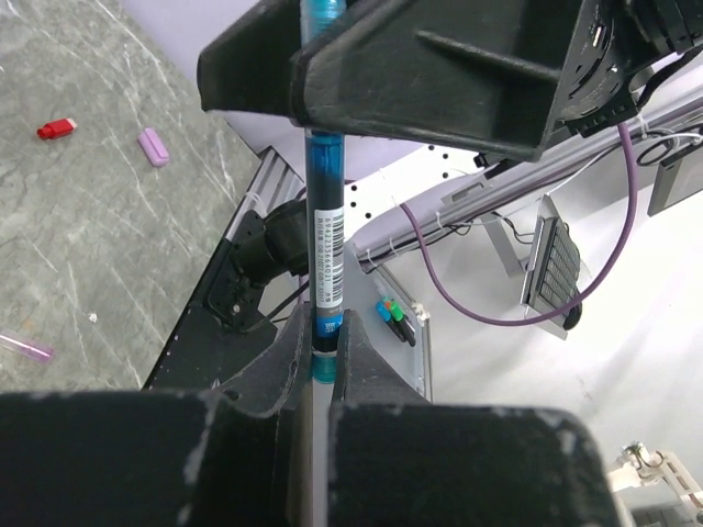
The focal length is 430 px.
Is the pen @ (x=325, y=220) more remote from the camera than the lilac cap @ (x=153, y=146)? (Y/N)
N.
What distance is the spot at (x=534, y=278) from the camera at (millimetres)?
Roughly 639 mm.
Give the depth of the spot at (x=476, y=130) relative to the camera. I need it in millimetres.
Roughly 114 mm.
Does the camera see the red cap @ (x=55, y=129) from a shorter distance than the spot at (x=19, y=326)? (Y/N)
N.
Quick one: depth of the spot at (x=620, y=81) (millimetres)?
Roughly 213 mm.
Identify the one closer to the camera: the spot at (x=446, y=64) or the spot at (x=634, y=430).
The spot at (x=446, y=64).
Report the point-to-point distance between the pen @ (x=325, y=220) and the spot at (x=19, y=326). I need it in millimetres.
Roughly 348 mm.
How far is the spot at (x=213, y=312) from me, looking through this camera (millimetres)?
Roughly 503 mm.
